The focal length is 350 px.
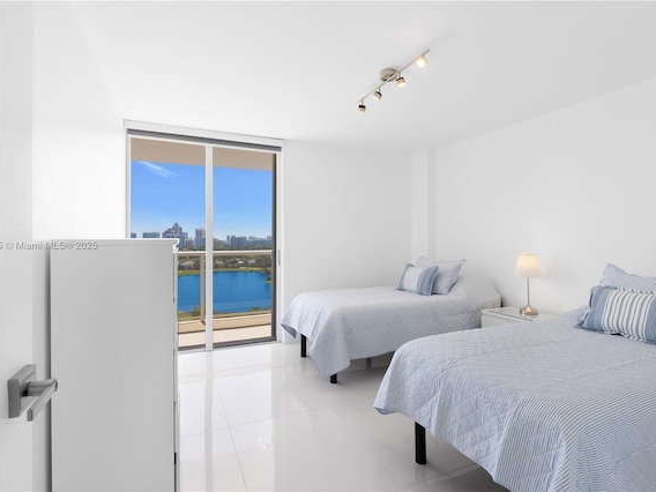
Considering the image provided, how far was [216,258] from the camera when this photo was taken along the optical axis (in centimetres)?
448

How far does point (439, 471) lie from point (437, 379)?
24.3 inches

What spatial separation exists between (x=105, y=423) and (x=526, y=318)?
3.39 meters

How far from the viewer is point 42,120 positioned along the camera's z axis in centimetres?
141

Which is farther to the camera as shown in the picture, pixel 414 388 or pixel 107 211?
pixel 107 211

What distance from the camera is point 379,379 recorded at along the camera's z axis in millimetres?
3401

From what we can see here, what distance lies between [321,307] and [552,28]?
2734 mm

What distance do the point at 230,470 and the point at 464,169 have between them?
4101 millimetres

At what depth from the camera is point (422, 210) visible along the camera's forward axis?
5.17m

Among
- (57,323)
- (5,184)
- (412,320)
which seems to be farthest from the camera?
(412,320)

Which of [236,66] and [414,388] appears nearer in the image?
[414,388]

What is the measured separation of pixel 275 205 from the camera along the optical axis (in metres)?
4.67

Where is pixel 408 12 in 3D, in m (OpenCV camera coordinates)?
(0.45, -1.33, 2.02)

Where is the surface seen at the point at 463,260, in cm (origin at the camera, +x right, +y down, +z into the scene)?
(159, 17, 418)

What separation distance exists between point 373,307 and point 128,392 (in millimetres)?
2254

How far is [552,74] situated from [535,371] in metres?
2.33

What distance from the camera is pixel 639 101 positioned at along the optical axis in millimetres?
2939

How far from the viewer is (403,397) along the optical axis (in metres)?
2.08

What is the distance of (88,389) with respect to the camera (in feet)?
4.99

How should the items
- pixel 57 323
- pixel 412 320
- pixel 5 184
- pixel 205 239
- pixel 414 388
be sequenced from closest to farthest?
1. pixel 5 184
2. pixel 57 323
3. pixel 414 388
4. pixel 412 320
5. pixel 205 239

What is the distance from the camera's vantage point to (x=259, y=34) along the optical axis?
219 cm

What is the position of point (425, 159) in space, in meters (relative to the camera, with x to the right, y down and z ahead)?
(1.39, -1.23, 5.07)

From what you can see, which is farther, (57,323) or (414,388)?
(414,388)
